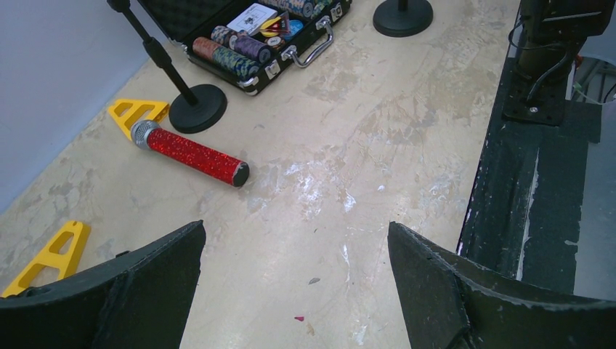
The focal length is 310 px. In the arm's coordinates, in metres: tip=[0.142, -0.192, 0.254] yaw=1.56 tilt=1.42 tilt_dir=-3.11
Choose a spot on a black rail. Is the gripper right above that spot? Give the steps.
Black rail: pixel (537, 145)
Where the gripper would land: (351, 314)
Offset right in the picture ~ 0.255 m
Offset up in the picture ~ 0.193 m
Picture right, in the arm's axes = (cos(yaw), sin(yaw)) = (cos(1.56), sin(1.56)) = (0.011, 1.000)
Picture up, in the arm's axes = (-sin(yaw), cos(yaw)) = (-1.000, 0.011)
Move = offset right * picture right + offset up * picture up = 0.255 * (0.011, 1.000) + 0.193 * (-1.000, 0.011) = (-0.190, 0.257) m
Goal = tip + move = (0.142, -0.192) + (-0.190, 0.257) = (-0.048, 0.065) m
Length of the move = sqrt((-0.190)**2 + 0.257**2) = 0.320 m
Lined up (within 0.02 m)? 0.320 >= 0.02, so no
